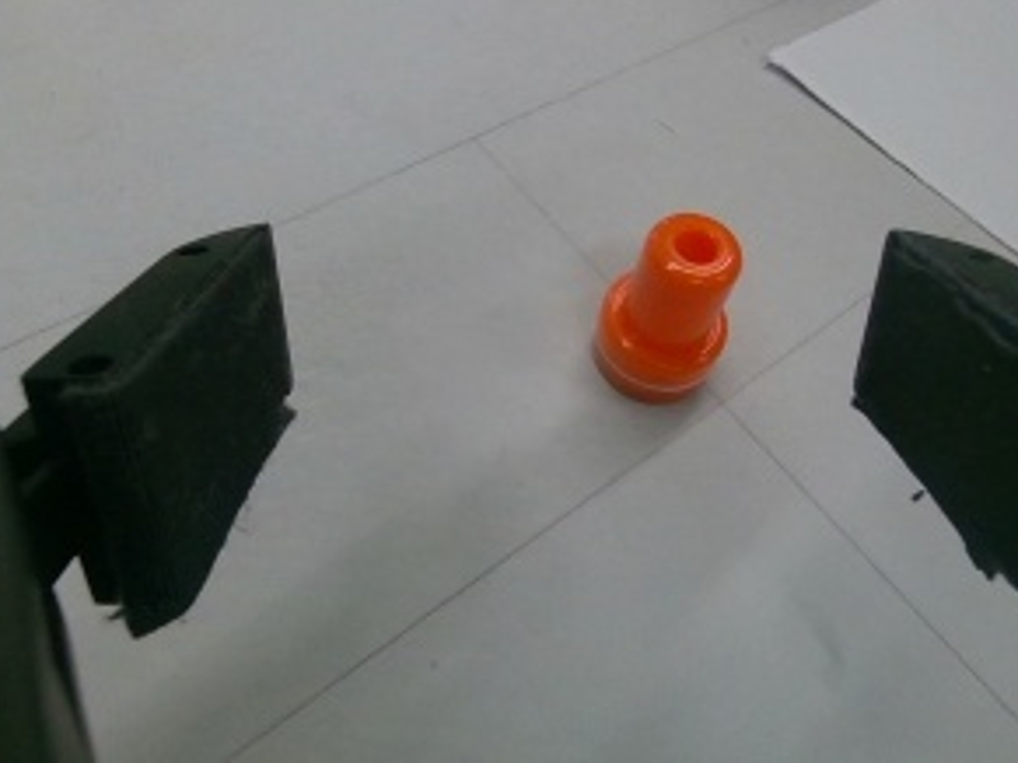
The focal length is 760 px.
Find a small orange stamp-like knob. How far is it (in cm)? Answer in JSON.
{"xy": [662, 323], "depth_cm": 14.6}
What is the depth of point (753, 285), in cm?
17.7
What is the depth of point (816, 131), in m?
0.208
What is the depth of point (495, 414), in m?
0.153
